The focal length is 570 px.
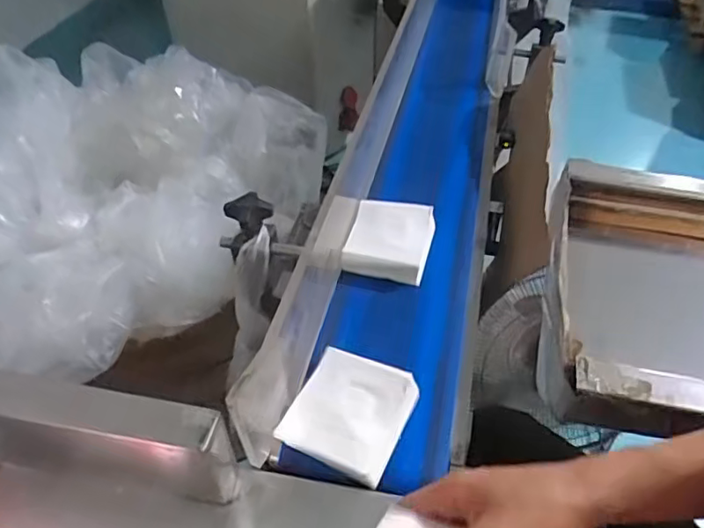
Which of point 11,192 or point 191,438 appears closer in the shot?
point 191,438

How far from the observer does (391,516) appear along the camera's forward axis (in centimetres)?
38.3

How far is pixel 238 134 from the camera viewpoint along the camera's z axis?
1.080m

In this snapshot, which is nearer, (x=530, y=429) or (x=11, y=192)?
(x=530, y=429)

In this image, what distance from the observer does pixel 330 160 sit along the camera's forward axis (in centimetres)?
216.8

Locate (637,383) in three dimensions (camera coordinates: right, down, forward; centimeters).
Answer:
(22.6, 9.4, 44.1)

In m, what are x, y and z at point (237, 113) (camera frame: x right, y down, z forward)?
(-0.214, -0.281, 1.067)

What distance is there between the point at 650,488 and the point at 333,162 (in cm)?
190.0

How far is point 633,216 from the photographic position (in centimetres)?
61.3

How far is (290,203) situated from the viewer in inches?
40.97

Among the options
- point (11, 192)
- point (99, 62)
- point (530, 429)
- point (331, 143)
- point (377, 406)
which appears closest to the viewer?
point (377, 406)

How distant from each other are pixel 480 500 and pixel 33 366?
64.2cm

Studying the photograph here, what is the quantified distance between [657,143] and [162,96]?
214.4 cm

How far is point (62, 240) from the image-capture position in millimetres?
894

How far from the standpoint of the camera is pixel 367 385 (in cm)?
51.7

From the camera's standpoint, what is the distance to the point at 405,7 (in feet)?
3.925

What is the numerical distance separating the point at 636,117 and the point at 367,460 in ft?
7.745

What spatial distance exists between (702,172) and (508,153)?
6.810 ft

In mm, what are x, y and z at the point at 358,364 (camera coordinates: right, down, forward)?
(7, 92, 527)

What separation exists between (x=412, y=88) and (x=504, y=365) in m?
0.709

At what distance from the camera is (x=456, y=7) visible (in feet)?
3.743

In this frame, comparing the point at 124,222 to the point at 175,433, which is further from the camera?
the point at 124,222

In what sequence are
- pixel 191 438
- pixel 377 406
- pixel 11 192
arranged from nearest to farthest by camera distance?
pixel 191 438, pixel 377 406, pixel 11 192
